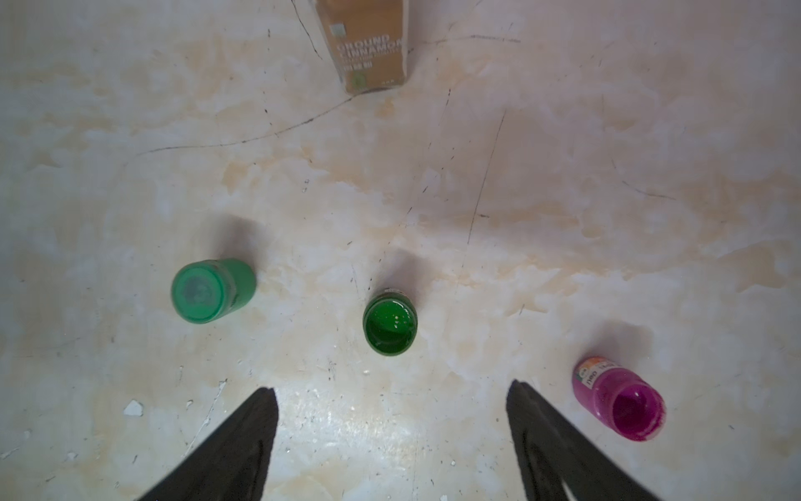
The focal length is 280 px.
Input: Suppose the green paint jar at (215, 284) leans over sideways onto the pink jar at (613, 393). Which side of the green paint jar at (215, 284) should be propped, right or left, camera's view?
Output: right
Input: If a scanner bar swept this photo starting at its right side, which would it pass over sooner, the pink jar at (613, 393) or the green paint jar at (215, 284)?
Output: the pink jar
